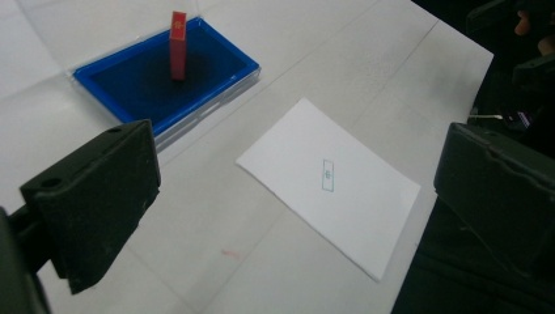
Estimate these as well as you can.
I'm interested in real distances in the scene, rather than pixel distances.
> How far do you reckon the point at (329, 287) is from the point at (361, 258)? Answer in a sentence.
The Euclidean distance from the point at (329, 287) to the point at (361, 258) measures 37 millimeters.
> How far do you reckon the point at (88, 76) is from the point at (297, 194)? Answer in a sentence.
The Euclidean distance from the point at (88, 76) to the point at (297, 194) measures 189 millimeters.
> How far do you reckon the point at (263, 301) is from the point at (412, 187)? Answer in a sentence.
The Euclidean distance from the point at (263, 301) to the point at (412, 187) measures 179 millimeters.
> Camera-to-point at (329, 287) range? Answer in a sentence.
Seen from the camera, the point at (329, 287) lies at a depth of 205 millimeters.
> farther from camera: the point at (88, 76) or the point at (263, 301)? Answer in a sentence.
When the point at (88, 76) and the point at (263, 301) are compared by camera distance, the farther is the point at (88, 76).
